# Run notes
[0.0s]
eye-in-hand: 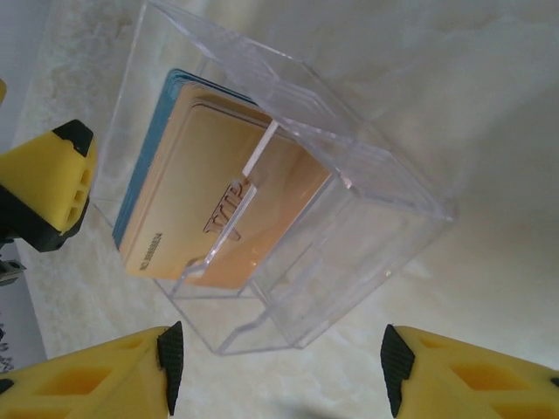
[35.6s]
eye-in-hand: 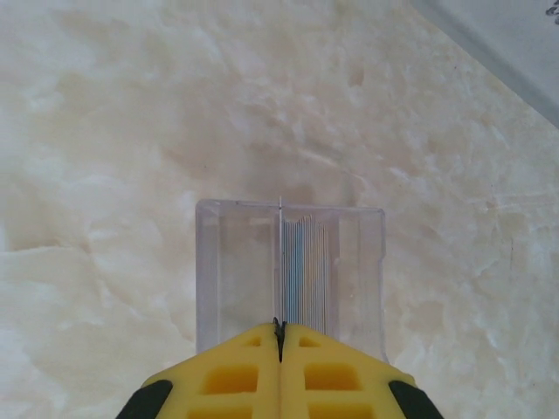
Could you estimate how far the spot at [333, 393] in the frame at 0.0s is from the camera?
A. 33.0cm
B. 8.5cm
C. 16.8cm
C. 16.8cm

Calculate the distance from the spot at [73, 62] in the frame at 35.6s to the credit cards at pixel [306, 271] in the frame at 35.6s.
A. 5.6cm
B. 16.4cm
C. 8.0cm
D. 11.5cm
B. 16.4cm

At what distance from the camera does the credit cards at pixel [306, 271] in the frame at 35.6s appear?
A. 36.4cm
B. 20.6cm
B. 20.6cm

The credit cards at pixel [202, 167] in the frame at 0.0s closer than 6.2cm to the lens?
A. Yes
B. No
B. No

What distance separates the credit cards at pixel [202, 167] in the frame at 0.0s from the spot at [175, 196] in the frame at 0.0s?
1.6cm

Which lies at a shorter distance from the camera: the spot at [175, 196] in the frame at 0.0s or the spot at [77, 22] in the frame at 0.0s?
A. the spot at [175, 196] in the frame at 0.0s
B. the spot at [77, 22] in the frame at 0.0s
A. the spot at [175, 196] in the frame at 0.0s

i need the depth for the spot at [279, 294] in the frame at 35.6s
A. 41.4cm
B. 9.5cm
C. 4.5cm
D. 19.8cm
D. 19.8cm

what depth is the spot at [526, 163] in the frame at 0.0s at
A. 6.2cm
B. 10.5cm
B. 10.5cm

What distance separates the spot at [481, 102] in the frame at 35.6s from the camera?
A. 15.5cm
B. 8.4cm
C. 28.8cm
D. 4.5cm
C. 28.8cm

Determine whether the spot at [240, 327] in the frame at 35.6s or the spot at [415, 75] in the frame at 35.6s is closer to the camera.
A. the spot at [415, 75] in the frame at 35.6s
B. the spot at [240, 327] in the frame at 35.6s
B. the spot at [240, 327] in the frame at 35.6s

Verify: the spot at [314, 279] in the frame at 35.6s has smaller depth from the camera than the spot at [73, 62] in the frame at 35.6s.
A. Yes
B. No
B. No

